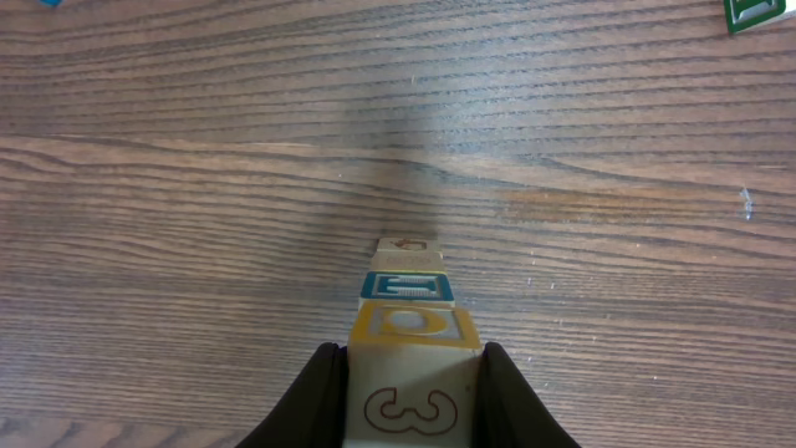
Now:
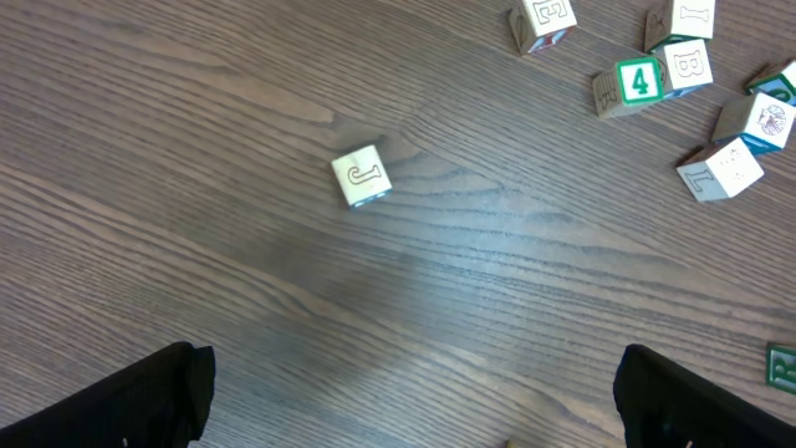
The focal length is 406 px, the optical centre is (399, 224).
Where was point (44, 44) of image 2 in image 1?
out of view
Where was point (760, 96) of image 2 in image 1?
out of view
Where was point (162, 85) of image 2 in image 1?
out of view
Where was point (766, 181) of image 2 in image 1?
out of view
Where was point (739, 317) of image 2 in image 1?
out of view
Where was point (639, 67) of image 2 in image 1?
out of view
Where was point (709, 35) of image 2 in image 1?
out of view
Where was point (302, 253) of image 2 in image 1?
[25, 93]
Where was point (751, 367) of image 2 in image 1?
[704, 18]
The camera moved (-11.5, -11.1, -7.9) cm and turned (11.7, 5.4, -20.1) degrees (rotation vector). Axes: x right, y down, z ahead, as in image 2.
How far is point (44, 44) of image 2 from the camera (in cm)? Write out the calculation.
Match in image 1: out of view, so can't triangulate
Depth by eye ≈ 27.7 cm
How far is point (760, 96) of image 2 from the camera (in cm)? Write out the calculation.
Match in image 1: out of view, so can't triangulate
Depth by eye ≈ 27.4 cm
